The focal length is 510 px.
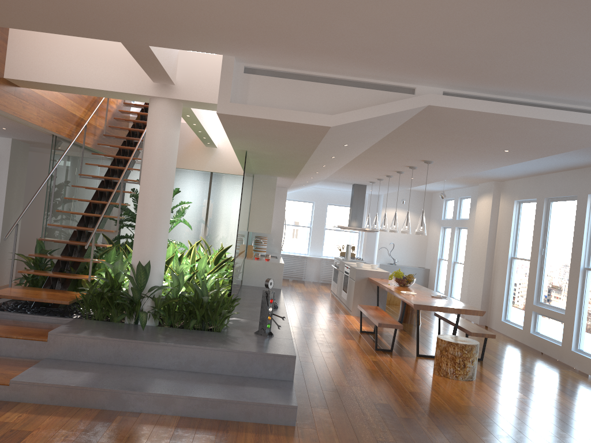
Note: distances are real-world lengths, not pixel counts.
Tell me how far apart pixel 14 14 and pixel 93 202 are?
10.6 ft

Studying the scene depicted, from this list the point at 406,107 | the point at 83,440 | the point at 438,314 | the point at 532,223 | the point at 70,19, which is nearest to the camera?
the point at 83,440

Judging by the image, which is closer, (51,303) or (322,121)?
(322,121)

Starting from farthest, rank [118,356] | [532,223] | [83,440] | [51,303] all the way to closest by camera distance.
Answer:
[532,223] → [51,303] → [118,356] → [83,440]

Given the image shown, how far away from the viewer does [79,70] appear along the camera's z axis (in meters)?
4.90

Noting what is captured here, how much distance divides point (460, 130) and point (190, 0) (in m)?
2.80

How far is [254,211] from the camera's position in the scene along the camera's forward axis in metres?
8.70

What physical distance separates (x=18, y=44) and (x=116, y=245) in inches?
110

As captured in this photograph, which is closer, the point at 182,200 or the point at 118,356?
the point at 118,356

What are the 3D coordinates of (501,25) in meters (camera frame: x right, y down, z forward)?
(1.13, -1.08, 2.81)

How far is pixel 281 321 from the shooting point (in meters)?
5.86

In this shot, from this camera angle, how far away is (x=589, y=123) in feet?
13.2

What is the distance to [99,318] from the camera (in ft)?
16.3

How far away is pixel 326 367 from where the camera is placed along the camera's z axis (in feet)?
18.1

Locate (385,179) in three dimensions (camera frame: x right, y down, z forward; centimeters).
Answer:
(169, -80, 962)

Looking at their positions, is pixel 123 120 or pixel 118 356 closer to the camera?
pixel 118 356

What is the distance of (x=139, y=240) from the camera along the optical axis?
4.97 m

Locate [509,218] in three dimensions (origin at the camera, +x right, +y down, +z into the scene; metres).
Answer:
(3.80, -0.05, 9.10)

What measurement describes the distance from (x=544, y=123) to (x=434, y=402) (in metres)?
2.63

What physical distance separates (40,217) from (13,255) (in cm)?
438

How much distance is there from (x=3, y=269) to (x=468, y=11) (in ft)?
26.4

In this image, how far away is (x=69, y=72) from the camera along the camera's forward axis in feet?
16.1

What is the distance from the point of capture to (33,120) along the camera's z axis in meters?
5.54
